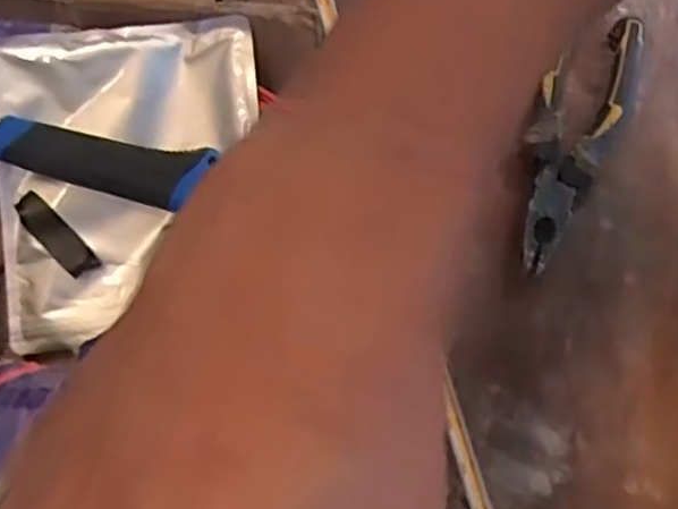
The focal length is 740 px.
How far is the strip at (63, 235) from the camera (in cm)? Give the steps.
Edge pixels: (19, 199), (90, 271)
Actual span ≈ 5.9 cm
Apparent span = √((90 − 19)² + (271 − 199)²) = 101 px
Depth = focal length × actual span ÷ apparent span = 740 × 5.9 ÷ 101 = 43.2 cm
